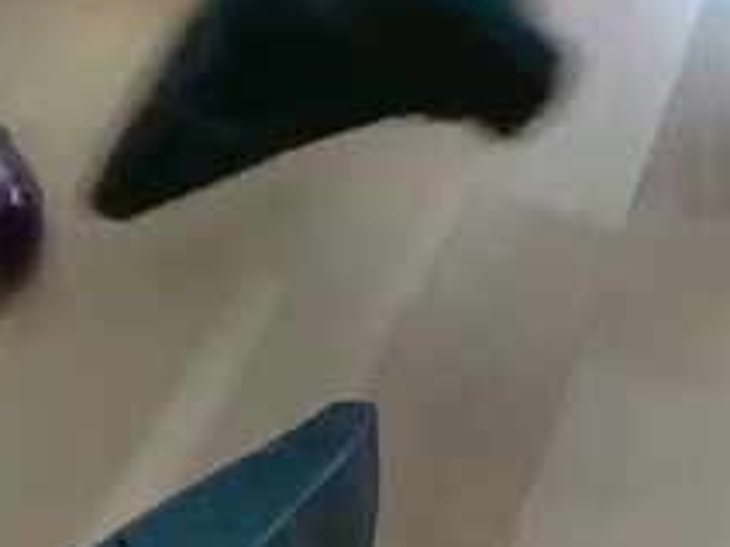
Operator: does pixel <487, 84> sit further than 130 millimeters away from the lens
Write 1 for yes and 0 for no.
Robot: 1
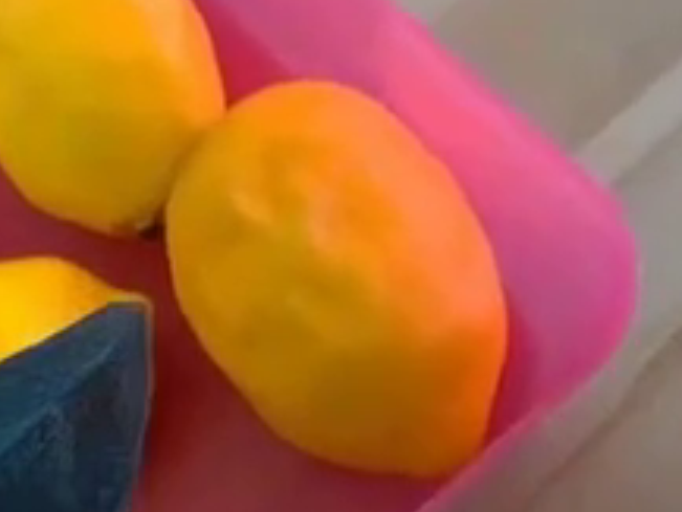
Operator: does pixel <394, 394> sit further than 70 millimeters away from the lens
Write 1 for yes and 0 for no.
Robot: 1
